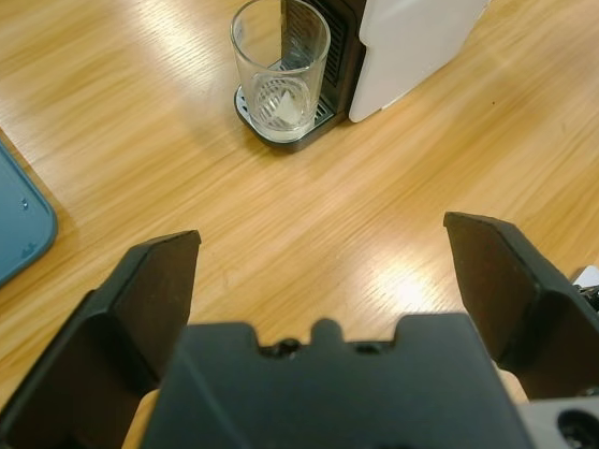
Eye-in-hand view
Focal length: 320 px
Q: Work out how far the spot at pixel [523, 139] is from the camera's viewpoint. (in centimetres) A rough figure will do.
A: 37 centimetres
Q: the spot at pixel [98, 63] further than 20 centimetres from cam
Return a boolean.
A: True
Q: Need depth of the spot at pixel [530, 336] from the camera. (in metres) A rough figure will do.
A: 0.07 metres
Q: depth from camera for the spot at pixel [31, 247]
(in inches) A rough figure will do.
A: 11 inches
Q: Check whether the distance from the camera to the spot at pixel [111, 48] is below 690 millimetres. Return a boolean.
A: True
